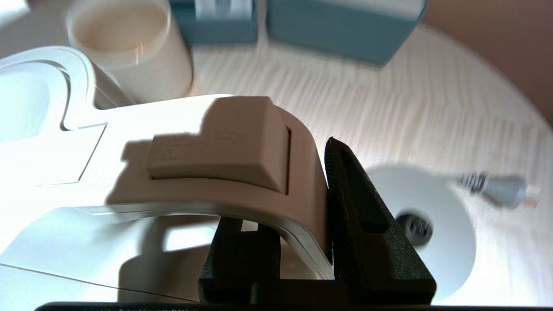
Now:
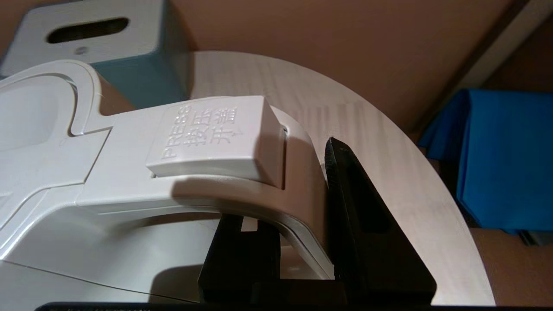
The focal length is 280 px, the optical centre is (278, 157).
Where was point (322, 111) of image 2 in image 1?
[508, 123]
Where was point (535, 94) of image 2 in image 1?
out of view
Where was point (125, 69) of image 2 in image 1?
[379, 18]
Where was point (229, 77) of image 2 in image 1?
[425, 53]
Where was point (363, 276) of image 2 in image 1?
on the gripper
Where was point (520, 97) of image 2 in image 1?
out of view
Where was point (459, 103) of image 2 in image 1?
out of view
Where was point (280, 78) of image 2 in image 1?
[473, 75]
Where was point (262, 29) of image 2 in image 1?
[472, 16]
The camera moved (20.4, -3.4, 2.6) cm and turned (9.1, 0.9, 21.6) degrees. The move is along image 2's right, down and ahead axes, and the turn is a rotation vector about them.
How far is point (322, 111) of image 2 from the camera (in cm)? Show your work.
Same point in image 1: (508, 123)
Lens distortion: small
Corrected for the turn = (508, 123) rotated by (-9.1, -0.9, -21.6) degrees = (475, 89)
Parallax in x = 475 - 322 = 153 px
Pixels from centre = 475 - 278 = 197 px
Depth = (focal length * move right - pixels from centre * move ahead) / parallax = (280 * 20.4 - 197 * 2.6) / 153 = (5712 - 512.2) / 153 = 5199.8 / 153 = 34.0 cm
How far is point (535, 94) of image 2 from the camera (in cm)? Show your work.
Same point in image 1: out of view, so can't triangulate
Depth by eye ~ 48.1 cm
